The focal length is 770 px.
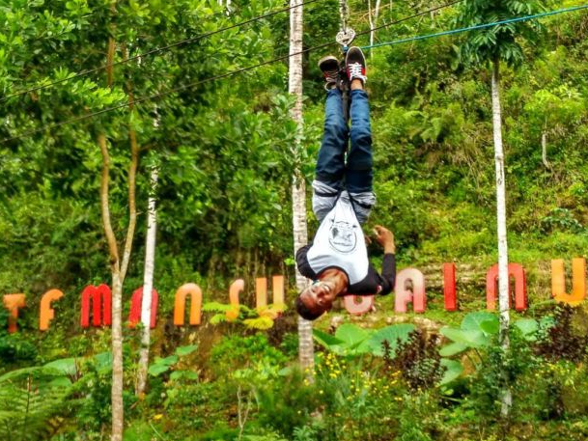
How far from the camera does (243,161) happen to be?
31.7ft

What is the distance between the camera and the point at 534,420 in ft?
30.8

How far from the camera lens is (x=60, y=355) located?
1579 centimetres

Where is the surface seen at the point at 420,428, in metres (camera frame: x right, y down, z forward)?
(1.57, 2.58, 9.58)

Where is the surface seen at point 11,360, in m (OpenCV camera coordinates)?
(-5.86, 2.90, 15.97)

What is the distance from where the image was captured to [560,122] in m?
15.8

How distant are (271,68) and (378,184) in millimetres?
4210

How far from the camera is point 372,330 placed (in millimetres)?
12729

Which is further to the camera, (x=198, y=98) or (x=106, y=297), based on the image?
(x=106, y=297)

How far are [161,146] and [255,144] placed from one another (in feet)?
3.81

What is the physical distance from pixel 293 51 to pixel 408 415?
5.80m

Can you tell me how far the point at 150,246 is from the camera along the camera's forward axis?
13.8 m

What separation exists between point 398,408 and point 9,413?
15.8 ft

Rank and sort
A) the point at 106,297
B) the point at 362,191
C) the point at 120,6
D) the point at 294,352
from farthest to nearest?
the point at 106,297 > the point at 294,352 > the point at 120,6 > the point at 362,191

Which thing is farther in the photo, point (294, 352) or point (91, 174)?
point (294, 352)

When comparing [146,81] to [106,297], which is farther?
[106,297]

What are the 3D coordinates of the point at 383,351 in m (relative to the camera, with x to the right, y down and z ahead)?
(1.32, 1.93, 11.39)

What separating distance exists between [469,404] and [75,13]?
22.0ft

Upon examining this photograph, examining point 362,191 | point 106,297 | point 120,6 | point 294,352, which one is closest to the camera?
point 362,191

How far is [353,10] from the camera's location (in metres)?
22.6

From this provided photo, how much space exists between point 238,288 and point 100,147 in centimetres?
616

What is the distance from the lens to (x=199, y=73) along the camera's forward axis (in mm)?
9741

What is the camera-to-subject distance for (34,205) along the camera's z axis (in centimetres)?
1814
